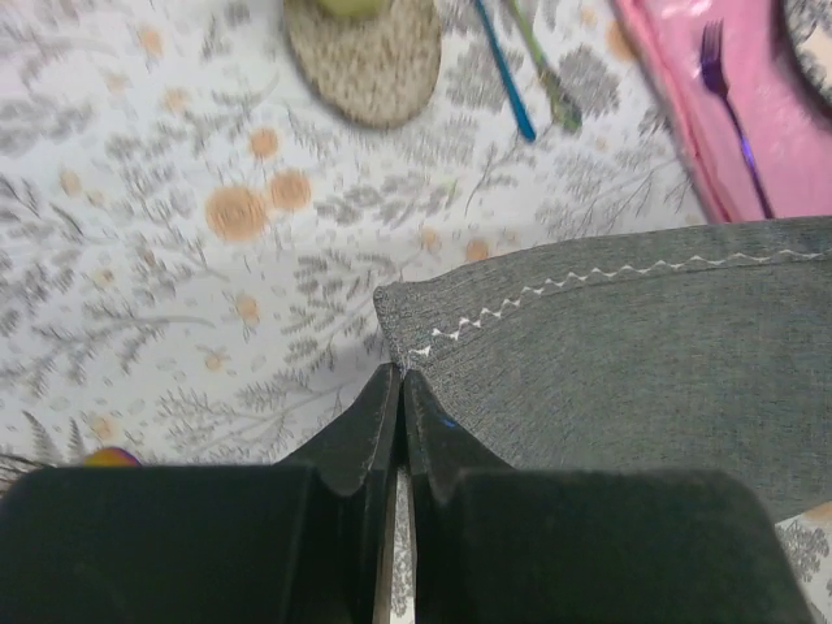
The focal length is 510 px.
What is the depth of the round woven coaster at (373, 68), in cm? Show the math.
True span ≈ 10.5 cm
Edges: (299, 64), (438, 64)
Span in pixels = 438 − 299 = 139 px
Depth = focal length × true span ÷ span in pixels = 510 × 10.5 ÷ 139 = 38.5 cm
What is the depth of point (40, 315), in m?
0.320
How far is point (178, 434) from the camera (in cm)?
32.7
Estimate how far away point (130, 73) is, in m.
0.349
